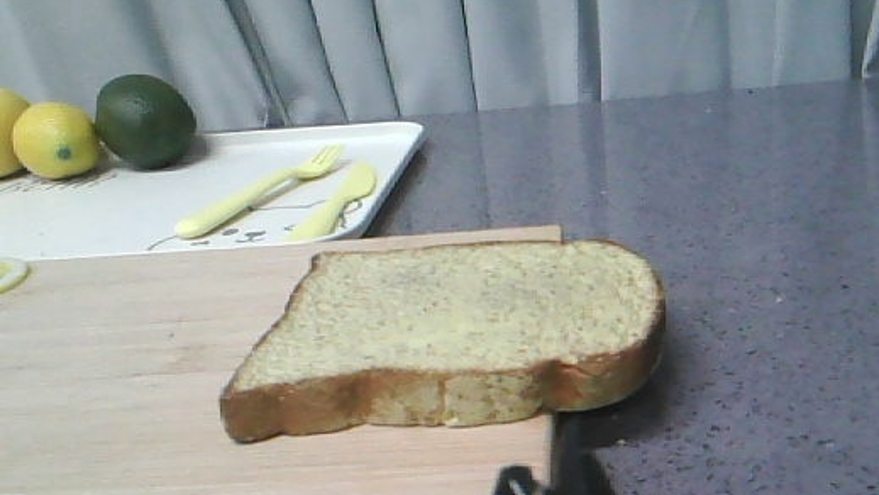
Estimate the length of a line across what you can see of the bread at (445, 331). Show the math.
Actual size ≈ 14.2 cm
Opposite edges: (256, 345), (667, 315)
Size in the image = √((667 − 256)² + (345 − 315)²) = 412 px
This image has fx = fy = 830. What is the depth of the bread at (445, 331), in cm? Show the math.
Depth = focal length × actual size ÷ size in the image = 830 × 14.2 ÷ 412 = 28.6 cm
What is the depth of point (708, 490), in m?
0.25
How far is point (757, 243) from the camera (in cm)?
41.8
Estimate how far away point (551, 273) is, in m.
0.32
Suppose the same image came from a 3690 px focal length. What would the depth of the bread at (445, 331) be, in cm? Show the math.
Depth = focal length × actual size ÷ size in the image = 3690 × 14.2 ÷ 412 = 127.2 cm
